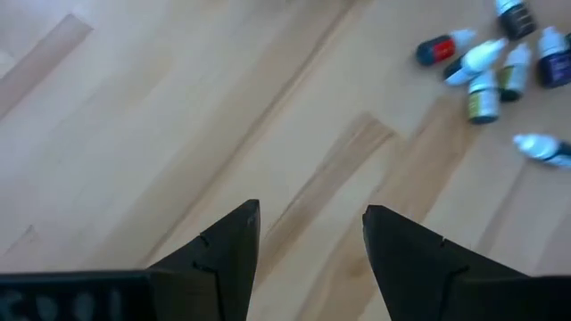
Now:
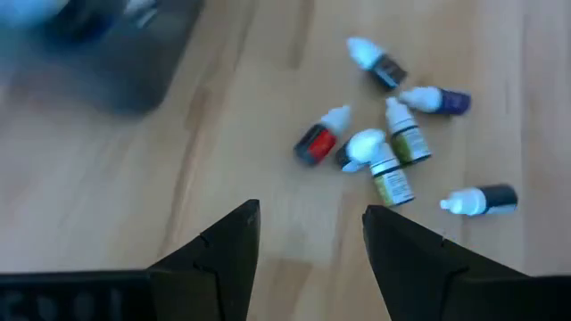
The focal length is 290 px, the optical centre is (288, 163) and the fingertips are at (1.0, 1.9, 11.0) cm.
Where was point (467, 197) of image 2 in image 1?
[541, 138]
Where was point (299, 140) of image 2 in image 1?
[426, 41]
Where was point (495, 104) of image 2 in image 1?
out of view
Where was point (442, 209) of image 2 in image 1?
[514, 142]
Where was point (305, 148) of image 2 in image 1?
[430, 46]
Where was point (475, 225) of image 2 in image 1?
[535, 171]
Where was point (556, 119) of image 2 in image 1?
out of view
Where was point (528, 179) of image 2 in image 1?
out of view
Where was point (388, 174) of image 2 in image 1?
[485, 91]
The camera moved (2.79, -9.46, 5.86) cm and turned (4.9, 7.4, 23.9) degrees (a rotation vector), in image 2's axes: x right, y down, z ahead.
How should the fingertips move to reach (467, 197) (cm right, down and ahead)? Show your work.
Match in image 1: (541, 138)
Lens distortion: small
Without the rotation = (541, 138) rotated by (-4.9, -7.4, -23.9) degrees = (456, 81)
Shift in y = 81 − 197 = -116 px
Pixels from centre = 81 − 163 = -82 px
Depth = (focal length × move down − pixels from centre × move ahead) ÷ shift = (290 × (-9.46) − (-82) × 5.86) ÷ (-116) = (-2743.4 − (-480.52)) ÷ (-116) = -2262.88 ÷ (-116) = 19.5 cm
Right of the camera ≈ 12.2 cm
Down from the camera ≈ 2.3 cm
From the fingertips = (right, down, depth) − fingertips = (12.2, 2.3, 19.5) − (1.0, 1.9, 11.0) = (11.2, 0.4, 8.5) cm
If I closed now, would that point be between the fingertips? no
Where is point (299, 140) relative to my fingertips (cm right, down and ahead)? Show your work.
Match in image 1: (426, 41)
Lens distortion: small
Without the rotation = (426, 41) rotated by (-4.9, -7.4, -23.9) degrees = (329, 39)
Shift in y = 39 − 140 = -101 px
Pixels from centre = 39 − 163 = -124 px
Depth = (focal length × move down − pixels from centre × move ahead) ÷ shift = (290 × (-9.46) − (-124) × 5.86) ÷ (-101) = (-2743.4 − (-726.64)) ÷ (-101) = -2016.76 ÷ (-101) = 20.0 cm
Right of the camera = (x − centre x) × depth ÷ focal length = (299 − 288) × 20.0 ÷ 290 = 0.8 cm
Down from the camera = (y − centre y) × depth ÷ focal length = (140 − 163) × 20.0 ÷ 290 = -1.6 cm
From the fingertips = (right, down, depth) − fingertips = (0.8, -1.6, 20.0) − (1.0, 1.9, 11.0) = (-0.2, -3.5, 9.0) cm
If I closed now, would that point be between the fingertips? no
